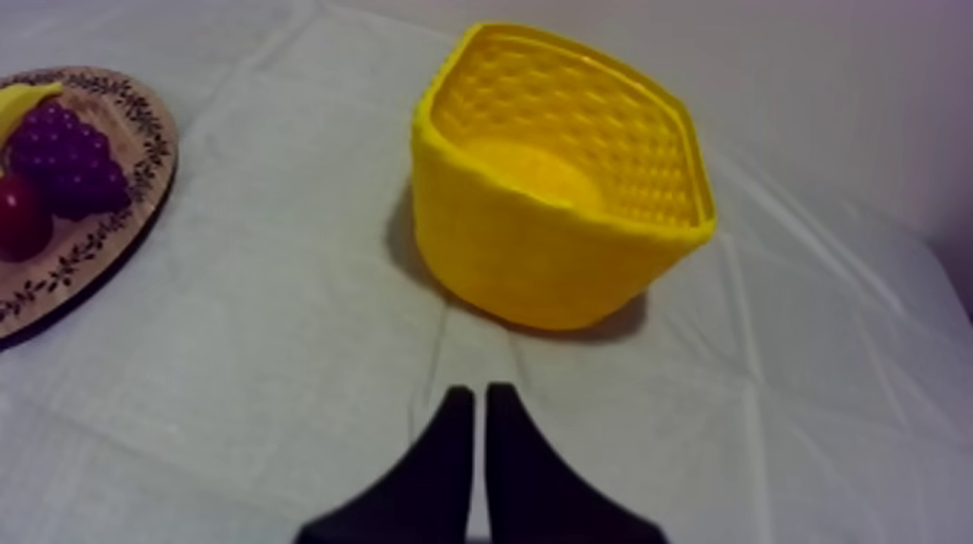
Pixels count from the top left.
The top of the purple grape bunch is 1.8 inches above the table.
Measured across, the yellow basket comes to 6.2 inches.
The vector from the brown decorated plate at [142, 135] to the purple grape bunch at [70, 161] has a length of 3.2 inches.
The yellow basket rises 4.2 inches from the table.
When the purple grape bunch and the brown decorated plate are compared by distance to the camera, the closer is the purple grape bunch.
